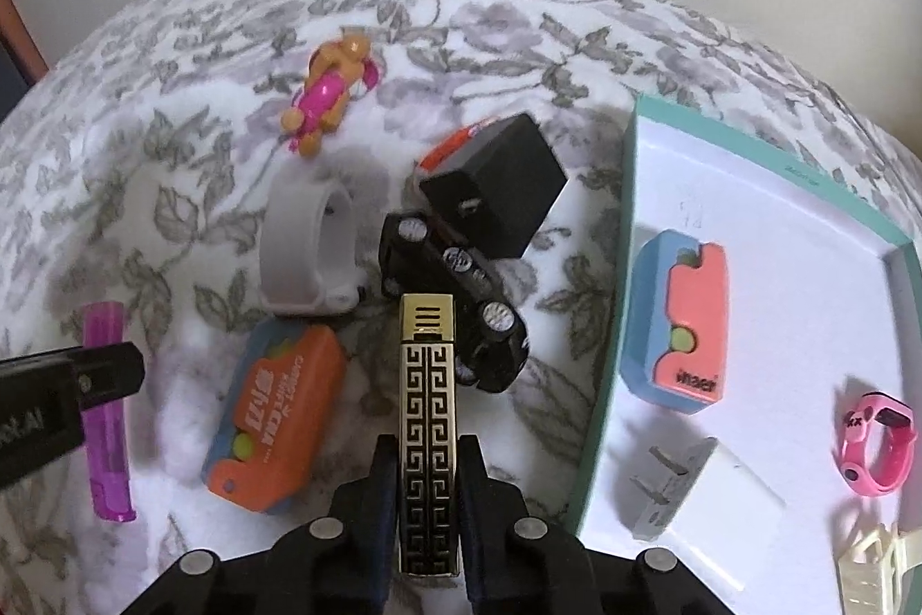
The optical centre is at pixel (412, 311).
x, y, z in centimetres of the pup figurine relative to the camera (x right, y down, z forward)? (-4.4, -14.5, 19.2)
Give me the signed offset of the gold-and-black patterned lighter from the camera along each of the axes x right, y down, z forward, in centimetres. (0.2, 1.5, 11.3)
